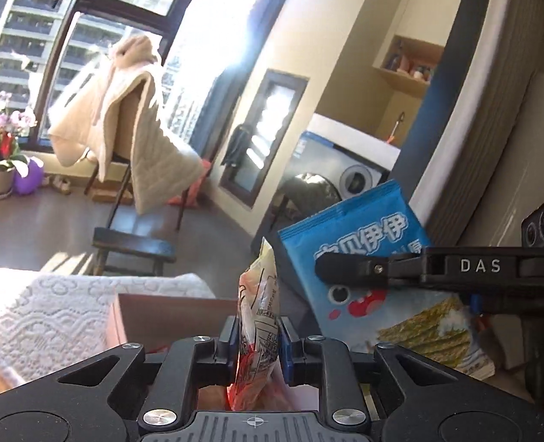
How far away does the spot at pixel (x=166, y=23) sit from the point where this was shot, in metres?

1.758 metres

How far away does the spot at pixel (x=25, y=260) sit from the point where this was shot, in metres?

1.042 metres

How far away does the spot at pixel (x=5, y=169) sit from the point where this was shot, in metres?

1.224 metres

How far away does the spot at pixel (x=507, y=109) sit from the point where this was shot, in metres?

0.973 metres

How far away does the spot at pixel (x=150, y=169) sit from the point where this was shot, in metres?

1.431 metres

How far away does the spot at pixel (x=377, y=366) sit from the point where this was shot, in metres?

0.085 metres

